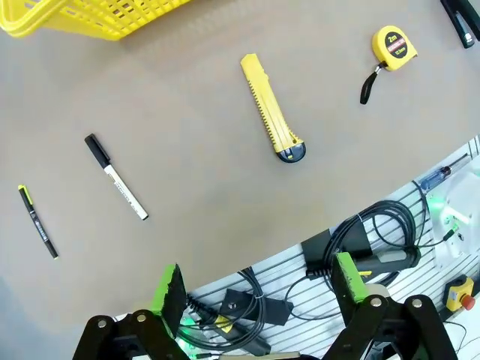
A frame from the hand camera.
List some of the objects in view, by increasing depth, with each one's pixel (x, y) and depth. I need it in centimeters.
yellow tape measure: [391, 46]; 29.3 cm
black pen: [91, 141]; 32.4 cm
yellow utility knife: [290, 148]; 32.6 cm
black pen: [27, 200]; 34.3 cm
blue screwdriver: [430, 181]; 49.2 cm

